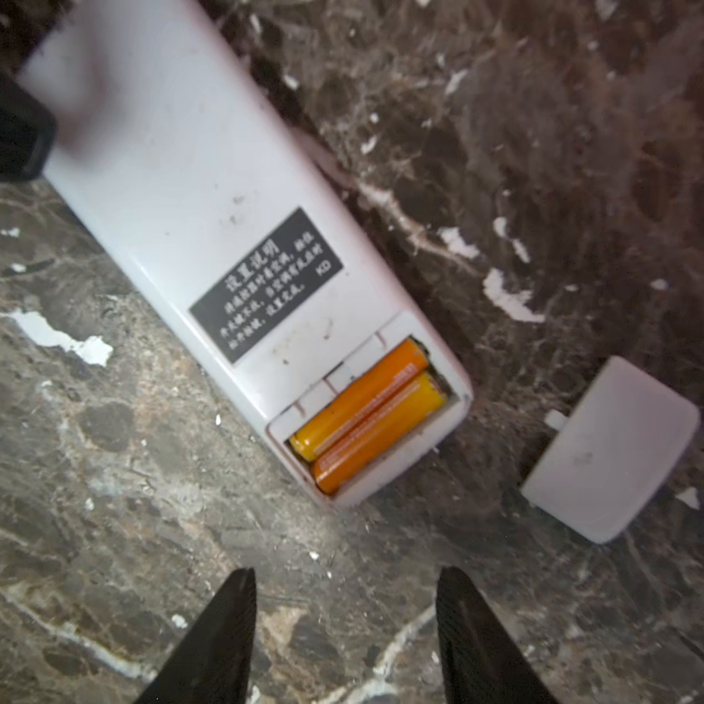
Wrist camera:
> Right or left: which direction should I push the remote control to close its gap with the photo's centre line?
right
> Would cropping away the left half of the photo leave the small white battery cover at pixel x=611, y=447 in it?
yes
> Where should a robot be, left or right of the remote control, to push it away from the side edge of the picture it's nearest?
left
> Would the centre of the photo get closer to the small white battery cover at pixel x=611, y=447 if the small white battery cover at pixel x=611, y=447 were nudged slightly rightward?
no
